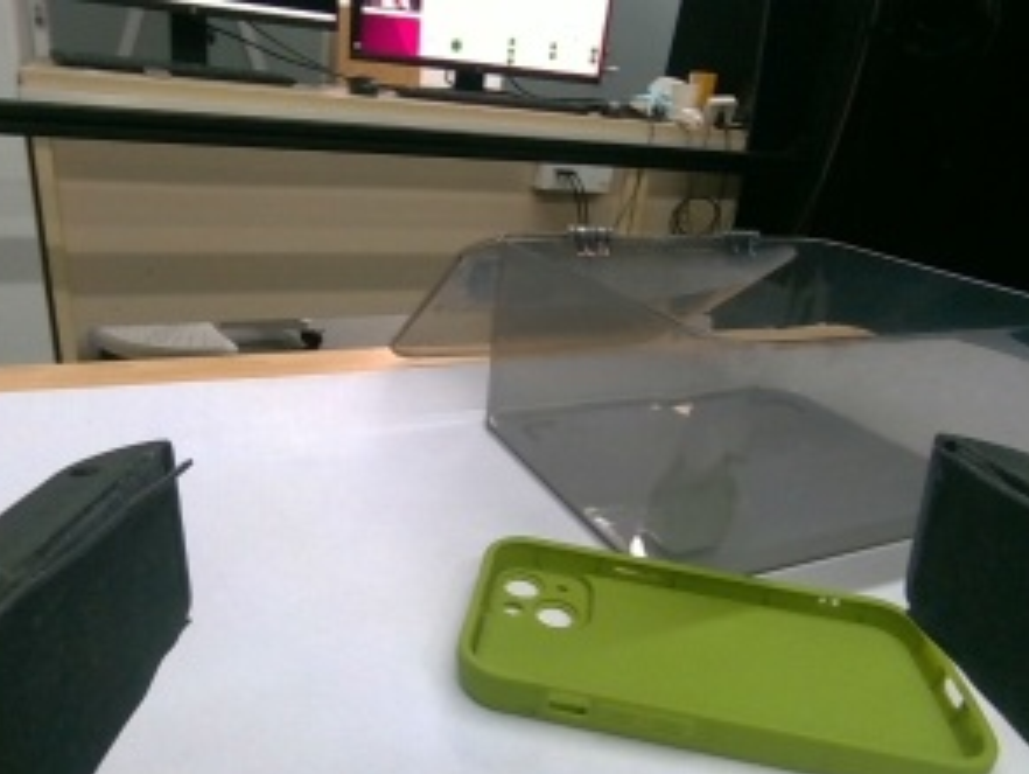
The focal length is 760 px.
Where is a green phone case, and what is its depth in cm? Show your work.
Position in the image: (750, 670)
Opposite edges: (472, 613), (980, 713)
Apparent span = sqrt((980 - 472)^2 + (713 - 613)^2) = 518 px
Real span ≈ 15.4 cm
Distance = focal length * real span / apparent span = 760 * 15.4 / 518 = 22.6 cm
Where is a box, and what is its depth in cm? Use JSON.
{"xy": [736, 376], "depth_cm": 24.6}
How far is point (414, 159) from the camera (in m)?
1.47
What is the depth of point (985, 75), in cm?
134.6
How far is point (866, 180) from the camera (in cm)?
146.1
